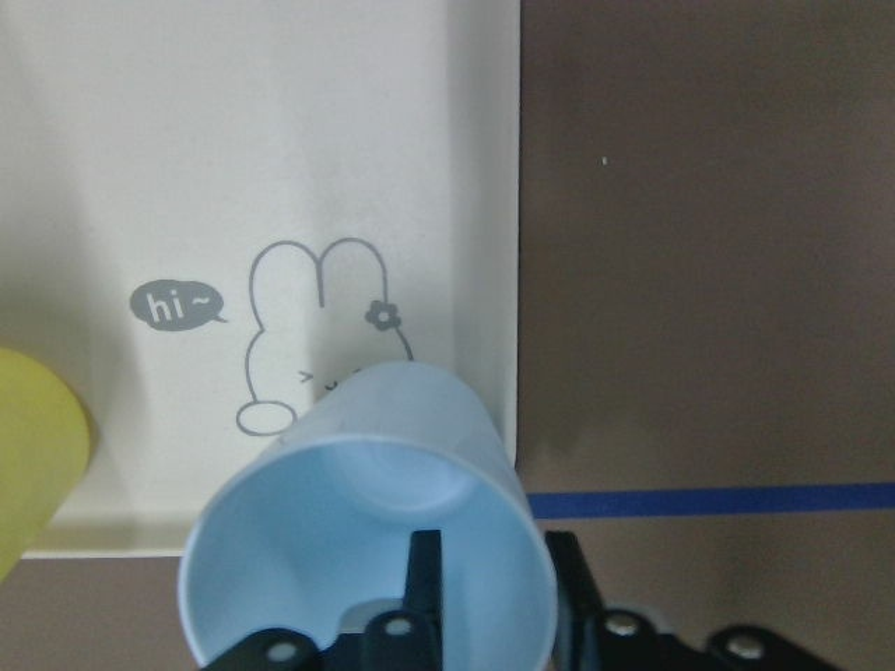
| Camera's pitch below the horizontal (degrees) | 74° |
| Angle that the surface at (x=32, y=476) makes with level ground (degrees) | 81° |
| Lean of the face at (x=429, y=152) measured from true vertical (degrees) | 88° |
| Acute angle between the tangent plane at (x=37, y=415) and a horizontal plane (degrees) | 81° |
